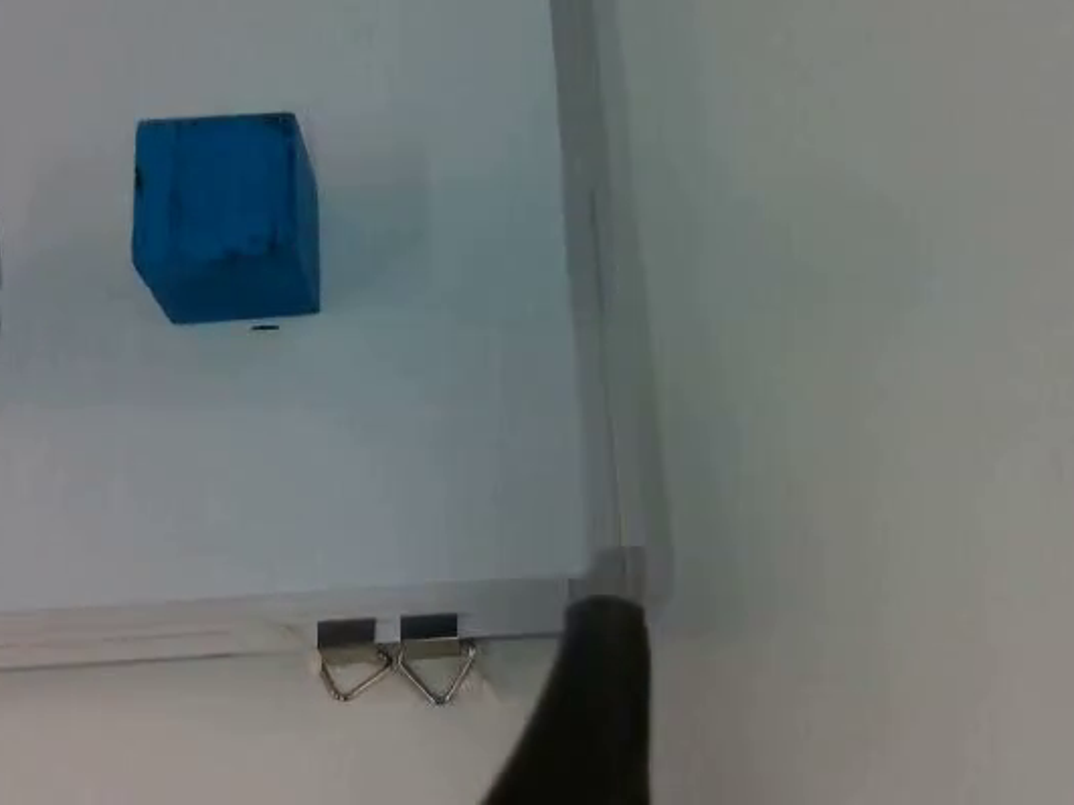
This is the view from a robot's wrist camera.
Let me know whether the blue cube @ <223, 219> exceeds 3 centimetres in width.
Yes.
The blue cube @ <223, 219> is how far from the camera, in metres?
0.363 metres.
